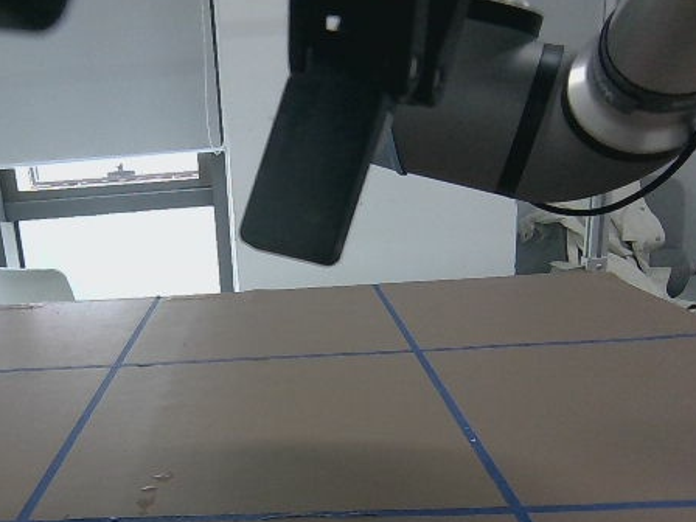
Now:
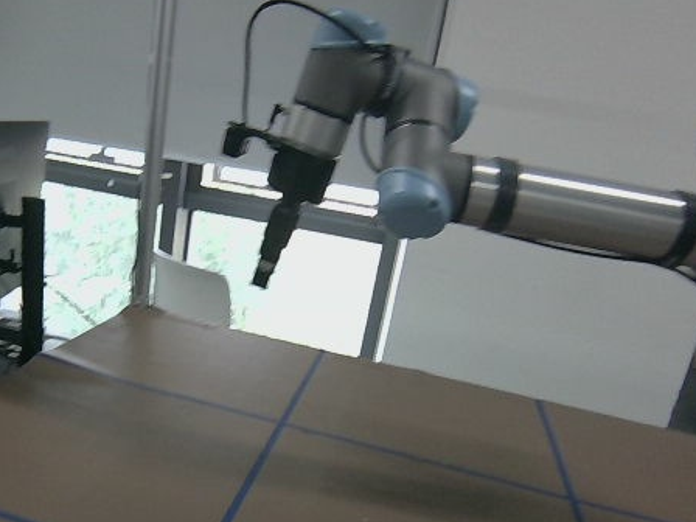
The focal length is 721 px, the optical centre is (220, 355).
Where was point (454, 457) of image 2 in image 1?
[297, 347]
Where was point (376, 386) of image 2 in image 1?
[216, 311]
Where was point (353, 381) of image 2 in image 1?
[192, 313]
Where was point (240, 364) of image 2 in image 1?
[68, 328]
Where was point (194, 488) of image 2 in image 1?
[19, 445]
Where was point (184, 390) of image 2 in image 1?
[6, 365]
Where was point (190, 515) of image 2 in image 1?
[13, 469]
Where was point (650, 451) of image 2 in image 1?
[487, 294]
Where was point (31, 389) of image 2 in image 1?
out of view
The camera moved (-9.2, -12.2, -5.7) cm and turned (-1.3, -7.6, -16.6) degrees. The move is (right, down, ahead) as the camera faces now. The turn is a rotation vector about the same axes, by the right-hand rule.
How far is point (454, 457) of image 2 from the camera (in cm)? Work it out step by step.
Match in image 1: (297, 347)
Lens distortion: small
Without the rotation = (297, 347) rotated by (1.3, 7.6, 16.6) degrees = (396, 367)
Disparity in y = 367 − 457 = -90 px
Pixels from centre = 367 − 355 = 12 px
Depth = (focal length × move down − pixels from centre × move ahead) ÷ disparity = (721 × (-12.2) − 12 × (-5.7)) ÷ (-90) = (-8796.2 − (-68.4)) ÷ (-90) = -8727.8 ÷ (-90) = 97.0 cm
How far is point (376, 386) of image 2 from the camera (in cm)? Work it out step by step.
Match in image 1: (216, 311)
Lens distortion: small
Without the rotation = (216, 311) rotated by (1.3, 7.6, 16.6) degrees = (326, 309)
Disparity in y = 309 − 386 = -77 px
Pixels from centre = 309 − 355 = -46 px
Depth = (focal length × move down − pixels from centre × move ahead) ÷ disparity = (721 × (-12.2) − (-46) × (-5.7)) ÷ (-77) = (-8796.2 − 262.2) ÷ (-77) = -9058.4 ÷ (-77) = 117.6 cm
